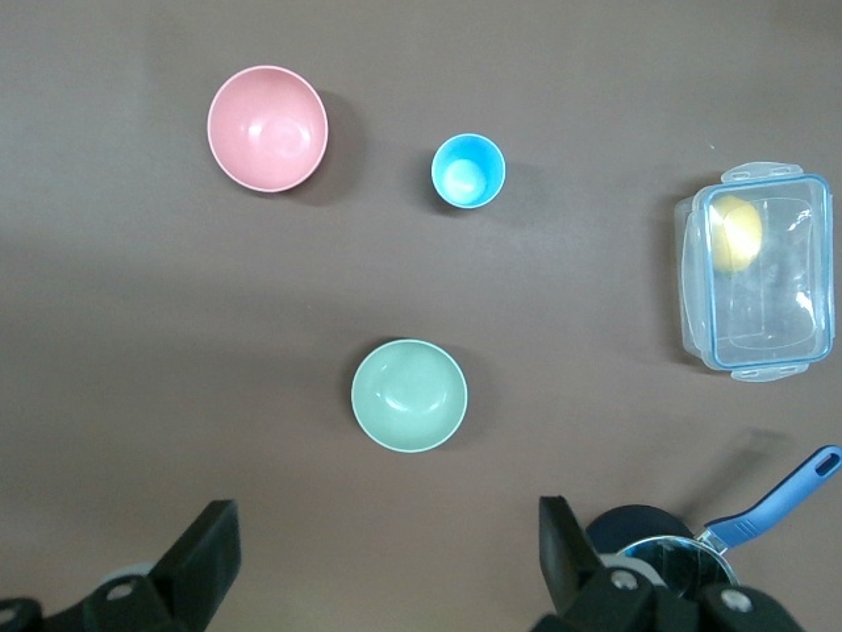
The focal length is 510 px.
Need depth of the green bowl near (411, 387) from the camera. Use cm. about 63.4 cm
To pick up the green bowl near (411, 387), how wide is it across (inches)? about 5.4 in
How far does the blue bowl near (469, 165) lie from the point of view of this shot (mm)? about 591 mm
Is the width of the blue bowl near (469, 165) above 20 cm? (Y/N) N
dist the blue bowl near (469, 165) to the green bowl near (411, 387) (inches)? about 10.9 in
